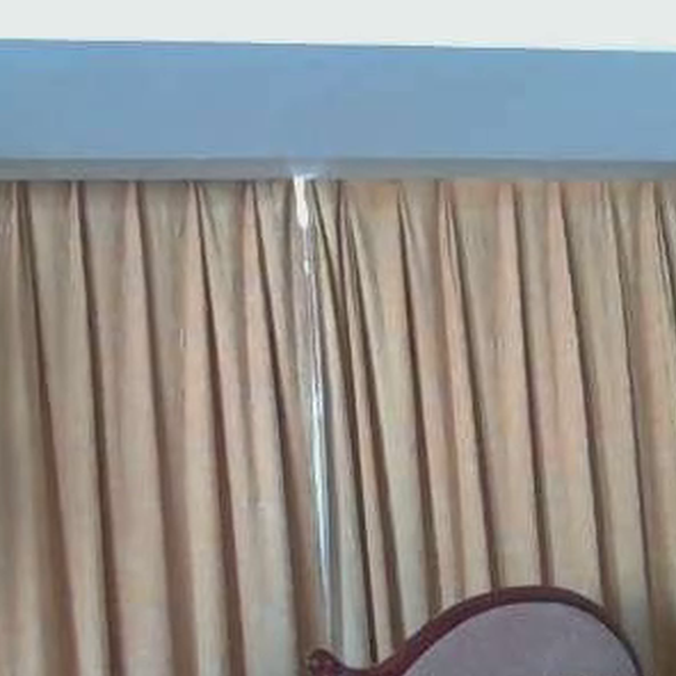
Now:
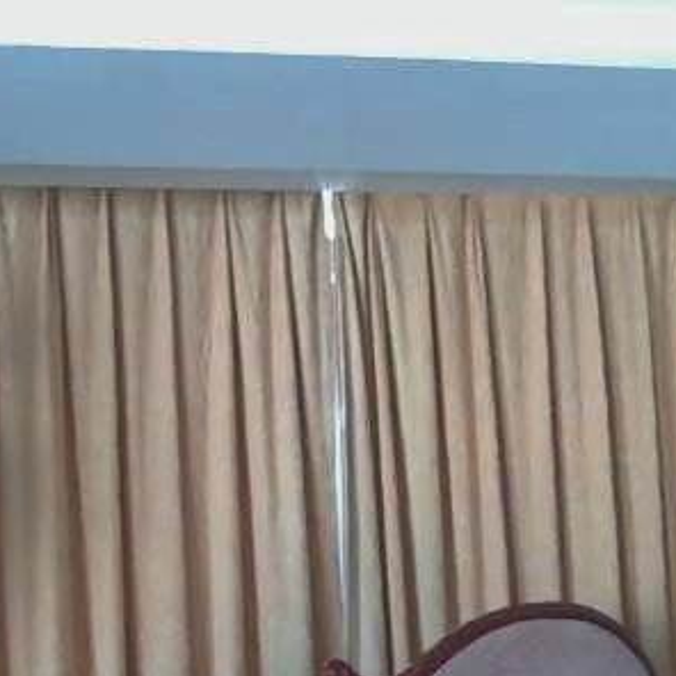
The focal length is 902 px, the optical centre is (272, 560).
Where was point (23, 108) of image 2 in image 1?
out of view
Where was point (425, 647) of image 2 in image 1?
[408, 633]
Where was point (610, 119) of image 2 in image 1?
[580, 102]
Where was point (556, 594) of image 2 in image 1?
[536, 577]
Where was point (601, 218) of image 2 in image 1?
[573, 200]
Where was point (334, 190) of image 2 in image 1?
[306, 177]
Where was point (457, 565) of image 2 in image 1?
[438, 550]
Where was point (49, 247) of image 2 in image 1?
[20, 241]
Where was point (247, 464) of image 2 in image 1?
[226, 455]
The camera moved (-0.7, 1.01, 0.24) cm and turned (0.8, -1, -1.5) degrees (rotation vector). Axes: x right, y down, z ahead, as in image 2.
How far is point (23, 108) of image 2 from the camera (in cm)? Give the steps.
In image 1: out of view, so can't triangulate
Depth by eye ~ 205.0 cm
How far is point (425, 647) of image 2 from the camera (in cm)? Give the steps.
In image 1: (408, 633)
Lens distortion: small
Without the rotation = (408, 633) rotated by (-0.8, 1, 1.5) degrees = (422, 650)
Shift in x = 422 - 425 = -3 px, too small to triangulate
Depth by eye ~ 267.1 cm
